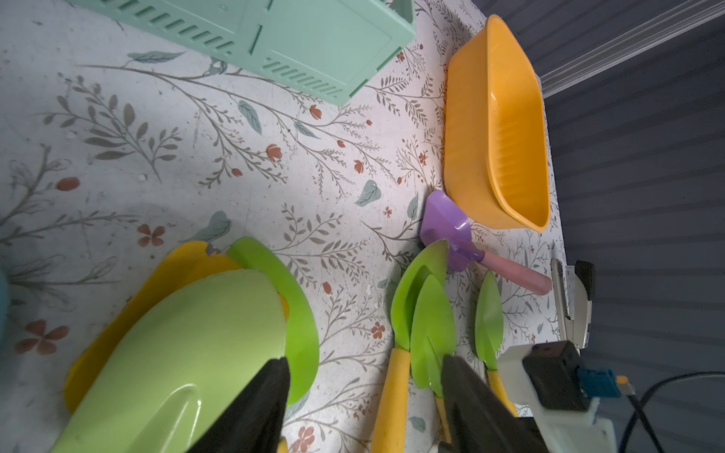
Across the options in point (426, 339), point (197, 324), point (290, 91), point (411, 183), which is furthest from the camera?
point (411, 183)

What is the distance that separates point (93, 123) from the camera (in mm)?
126

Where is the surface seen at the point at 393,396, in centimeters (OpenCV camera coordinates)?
(2.5, 12.5, 19.8)

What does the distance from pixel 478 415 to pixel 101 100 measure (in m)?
0.205

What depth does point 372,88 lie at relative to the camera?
0.254 metres

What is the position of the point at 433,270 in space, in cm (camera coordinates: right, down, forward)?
(6.9, 4.0, 24.4)

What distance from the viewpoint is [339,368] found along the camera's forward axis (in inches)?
7.55

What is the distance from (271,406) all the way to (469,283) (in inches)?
11.20

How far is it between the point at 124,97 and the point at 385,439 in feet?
0.834

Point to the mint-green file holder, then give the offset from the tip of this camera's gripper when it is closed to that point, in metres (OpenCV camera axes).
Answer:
[298,35], offset (-0.038, -0.158, 0.057)

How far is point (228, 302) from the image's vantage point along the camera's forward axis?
0.123 m

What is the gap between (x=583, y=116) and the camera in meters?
0.604

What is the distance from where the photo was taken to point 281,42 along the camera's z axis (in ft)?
0.512

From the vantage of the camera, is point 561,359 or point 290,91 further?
point 290,91

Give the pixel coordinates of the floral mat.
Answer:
(156, 136)

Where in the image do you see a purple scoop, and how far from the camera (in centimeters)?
(447, 224), 28.8 centimeters

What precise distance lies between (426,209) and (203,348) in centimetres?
22.5

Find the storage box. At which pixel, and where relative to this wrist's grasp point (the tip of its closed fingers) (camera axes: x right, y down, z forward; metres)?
(505, 130), offset (0.232, -0.196, 0.313)

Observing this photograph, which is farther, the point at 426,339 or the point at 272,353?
the point at 426,339

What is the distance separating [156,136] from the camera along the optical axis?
141 mm

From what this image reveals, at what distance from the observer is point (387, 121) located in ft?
0.857
